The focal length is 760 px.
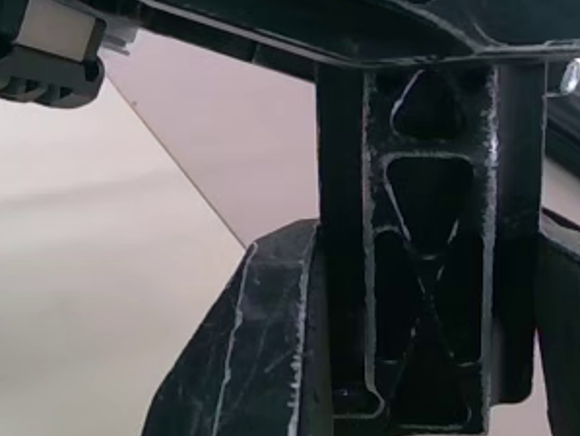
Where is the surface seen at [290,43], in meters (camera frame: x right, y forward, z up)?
(0.000, 0.074, 0.017)

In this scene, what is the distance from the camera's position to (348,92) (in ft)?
0.264

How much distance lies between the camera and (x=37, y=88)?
0.422 ft

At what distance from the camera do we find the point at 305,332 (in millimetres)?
70

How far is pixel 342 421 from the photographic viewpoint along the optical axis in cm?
9.4

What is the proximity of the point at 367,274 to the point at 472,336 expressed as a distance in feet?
0.046

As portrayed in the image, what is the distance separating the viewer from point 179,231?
37.2 cm

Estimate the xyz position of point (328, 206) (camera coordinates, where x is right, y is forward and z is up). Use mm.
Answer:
(5, 87, 1)

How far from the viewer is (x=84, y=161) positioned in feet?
1.272

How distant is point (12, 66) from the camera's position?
0.119 metres

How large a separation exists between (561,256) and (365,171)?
0.076 ft

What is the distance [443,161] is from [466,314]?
0.018m

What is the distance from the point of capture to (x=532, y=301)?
0.088m

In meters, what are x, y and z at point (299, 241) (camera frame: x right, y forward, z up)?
(0.001, 0.084, -0.002)

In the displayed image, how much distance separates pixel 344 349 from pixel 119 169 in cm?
31.6

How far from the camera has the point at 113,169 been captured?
1.282 feet
